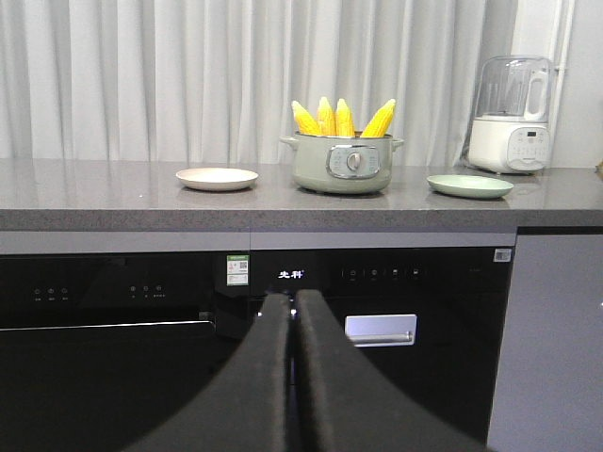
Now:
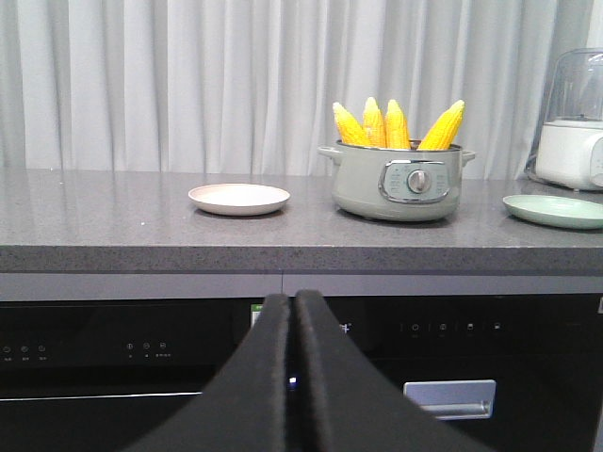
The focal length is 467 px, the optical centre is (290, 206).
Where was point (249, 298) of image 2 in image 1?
[225, 251]
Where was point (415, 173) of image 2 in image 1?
[353, 155]
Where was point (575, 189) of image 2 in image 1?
[497, 173]
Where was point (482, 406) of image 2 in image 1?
[408, 336]
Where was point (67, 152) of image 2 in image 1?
[67, 144]
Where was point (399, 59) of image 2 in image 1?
[352, 65]
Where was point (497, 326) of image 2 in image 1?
[415, 271]
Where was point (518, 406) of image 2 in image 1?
[435, 335]
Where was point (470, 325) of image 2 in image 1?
[395, 271]
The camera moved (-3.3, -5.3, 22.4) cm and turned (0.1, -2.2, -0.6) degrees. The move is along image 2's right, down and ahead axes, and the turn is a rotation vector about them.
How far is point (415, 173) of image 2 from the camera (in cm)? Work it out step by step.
Same point in image 1: (353, 155)
Lens distortion: small
Without the rotation = (353, 155) rotated by (-0.1, 2.2, 0.6) degrees = (372, 156)
Parallax in x = 372 - 415 = -43 px
Pixels from centre = 372 - 290 = 82 px
Depth = (focal length × move right - pixels from centre × move ahead) / parallax = (467 × (-3.3) - 82 × 22.4) / (-43) = (-1541.1 - 1836.8) / (-43) = -3377.9 / (-43) = 78.6 cm
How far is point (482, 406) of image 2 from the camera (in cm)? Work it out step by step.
Same point in image 1: (408, 336)
Lens distortion: small
Without the rotation = (408, 336) rotated by (-0.1, 2.2, 0.6) degrees = (426, 340)
Parallax in y = 340 - 406 = -66 px
Pixels from centre = 340 - 206 = 134 px
Depth = (focal length × move down - pixels from centre × move ahead) / parallax = (467 × (-5.3) - 134 × 22.4) / (-66) = (-2475.1 - 3001.6) / (-66) = -5476.7 / (-66) = 83.0 cm
